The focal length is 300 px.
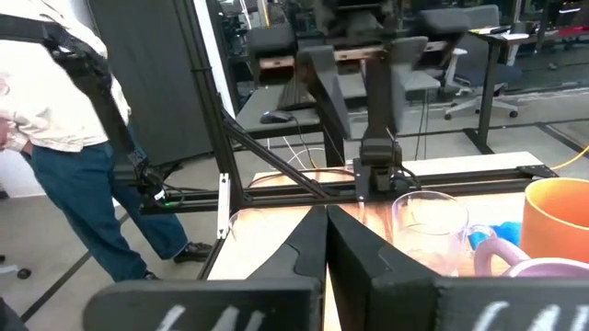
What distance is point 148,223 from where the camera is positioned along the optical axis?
1530mm

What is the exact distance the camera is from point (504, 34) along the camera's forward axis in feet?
6.63

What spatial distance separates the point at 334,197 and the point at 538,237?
1.594 feet

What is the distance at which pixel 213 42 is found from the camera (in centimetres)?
336.3

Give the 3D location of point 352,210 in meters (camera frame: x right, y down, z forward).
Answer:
(0.119, 0.104, 0.694)

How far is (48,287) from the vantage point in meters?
1.77

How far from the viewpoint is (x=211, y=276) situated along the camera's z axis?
57.4 cm

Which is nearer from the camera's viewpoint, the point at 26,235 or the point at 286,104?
the point at 286,104

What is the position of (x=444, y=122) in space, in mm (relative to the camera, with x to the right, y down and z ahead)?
(1507, -448, 3123)

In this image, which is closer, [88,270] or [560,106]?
[88,270]

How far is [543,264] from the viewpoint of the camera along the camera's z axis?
0.20m

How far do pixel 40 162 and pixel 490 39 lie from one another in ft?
8.77

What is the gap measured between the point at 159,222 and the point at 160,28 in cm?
195.2

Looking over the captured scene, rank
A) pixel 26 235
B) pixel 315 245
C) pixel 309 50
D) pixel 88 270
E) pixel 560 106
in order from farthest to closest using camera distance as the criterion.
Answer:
pixel 560 106 > pixel 26 235 > pixel 88 270 > pixel 309 50 > pixel 315 245

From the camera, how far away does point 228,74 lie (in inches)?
138.41

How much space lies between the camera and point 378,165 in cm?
66.1

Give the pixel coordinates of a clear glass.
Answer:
(430, 229)

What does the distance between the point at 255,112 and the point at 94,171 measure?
0.68 metres
